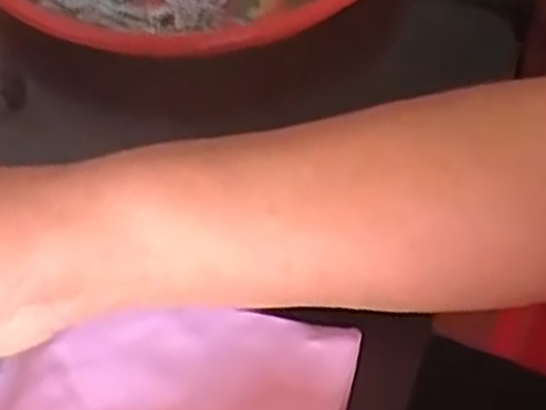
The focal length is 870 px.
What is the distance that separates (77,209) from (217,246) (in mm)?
45

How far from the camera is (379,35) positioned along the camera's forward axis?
463mm

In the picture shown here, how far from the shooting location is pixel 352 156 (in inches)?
11.67

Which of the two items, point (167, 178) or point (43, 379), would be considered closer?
point (167, 178)

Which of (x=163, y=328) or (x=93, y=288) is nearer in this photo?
(x=93, y=288)

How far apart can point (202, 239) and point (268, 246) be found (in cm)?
2.2

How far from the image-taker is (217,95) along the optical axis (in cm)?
45.6

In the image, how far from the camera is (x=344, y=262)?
29.4cm

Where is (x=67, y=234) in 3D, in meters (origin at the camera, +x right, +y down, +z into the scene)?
(-0.060, 0.008, 0.263)

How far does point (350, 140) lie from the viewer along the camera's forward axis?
11.82 inches

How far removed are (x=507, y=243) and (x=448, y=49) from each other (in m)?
0.196

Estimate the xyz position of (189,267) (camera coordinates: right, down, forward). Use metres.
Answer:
(-0.026, 0.020, 0.281)

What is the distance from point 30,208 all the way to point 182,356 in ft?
0.318

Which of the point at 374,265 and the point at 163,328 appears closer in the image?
the point at 374,265

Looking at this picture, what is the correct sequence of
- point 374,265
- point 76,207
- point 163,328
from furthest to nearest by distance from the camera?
point 163,328, point 374,265, point 76,207

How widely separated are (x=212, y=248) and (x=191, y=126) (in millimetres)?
187

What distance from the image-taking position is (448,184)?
29.4 cm

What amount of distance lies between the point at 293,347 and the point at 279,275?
0.047 meters

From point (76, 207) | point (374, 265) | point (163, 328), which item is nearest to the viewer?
point (76, 207)

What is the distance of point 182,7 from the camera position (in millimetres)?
446

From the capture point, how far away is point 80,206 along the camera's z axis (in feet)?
0.874

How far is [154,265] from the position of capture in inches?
10.91

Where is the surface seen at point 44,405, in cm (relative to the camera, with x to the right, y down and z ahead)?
(-7.8, 6.9, 31.4)
